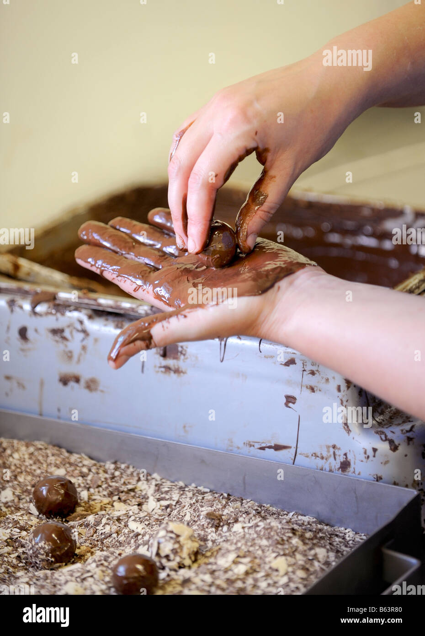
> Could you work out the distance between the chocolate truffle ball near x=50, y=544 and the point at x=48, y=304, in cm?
23.1
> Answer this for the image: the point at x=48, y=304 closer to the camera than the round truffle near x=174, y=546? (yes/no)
no
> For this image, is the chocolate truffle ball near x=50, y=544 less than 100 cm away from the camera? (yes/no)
yes
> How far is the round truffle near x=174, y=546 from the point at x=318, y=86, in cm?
34.2
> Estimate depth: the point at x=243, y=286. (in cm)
52.1
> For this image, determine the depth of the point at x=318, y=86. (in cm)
55.2
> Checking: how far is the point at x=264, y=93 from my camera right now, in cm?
52.7
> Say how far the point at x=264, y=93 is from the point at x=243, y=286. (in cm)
13.8
